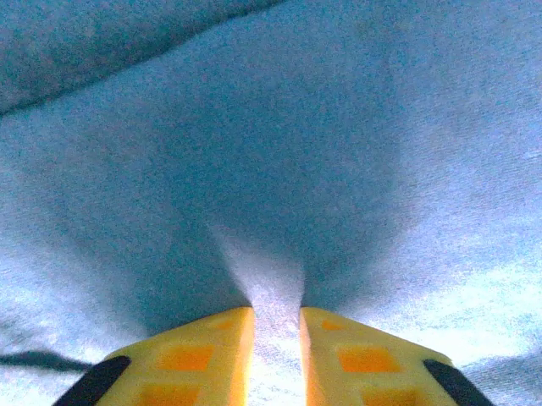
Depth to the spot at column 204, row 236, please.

About 3.1 inches

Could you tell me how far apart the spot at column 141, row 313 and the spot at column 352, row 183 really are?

About 2.6 inches

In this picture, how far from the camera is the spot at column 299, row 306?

About 3.6 inches

